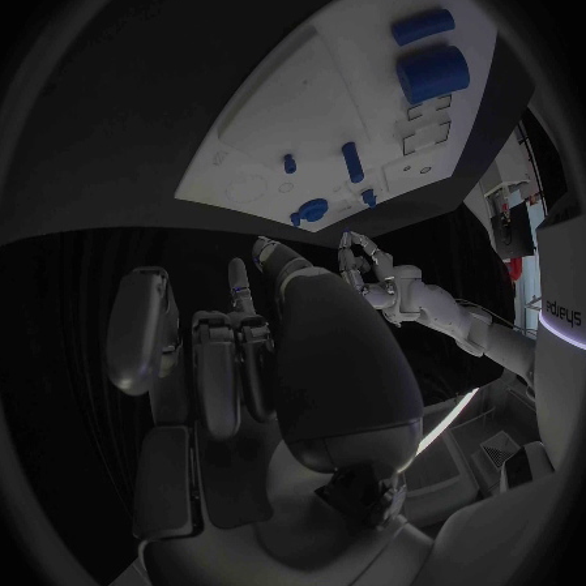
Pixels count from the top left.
[INFO] estimated depth of the spot at (287, 153): 17 centimetres
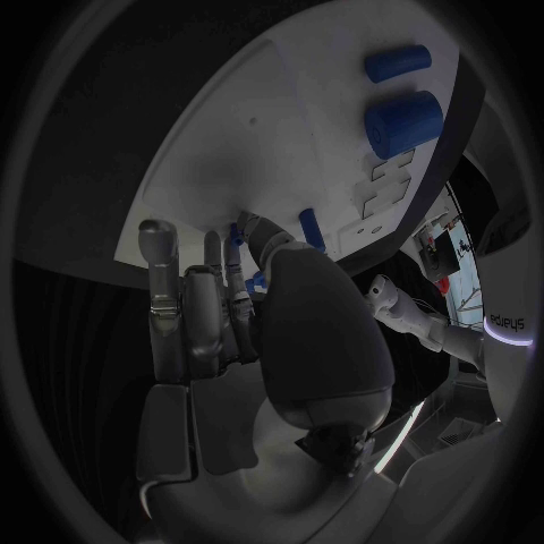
[INFO] estimated depth of the spot at (169, 124): 6 centimetres
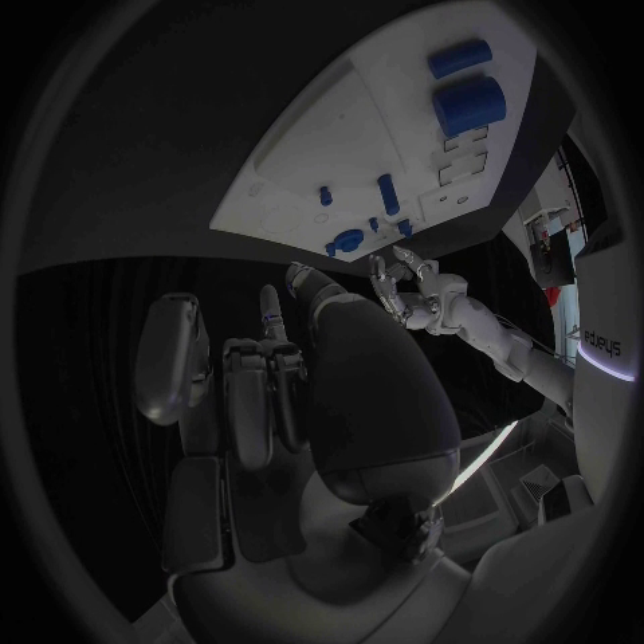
[INFO] estimated depth of the spot at (235, 141): 12 centimetres
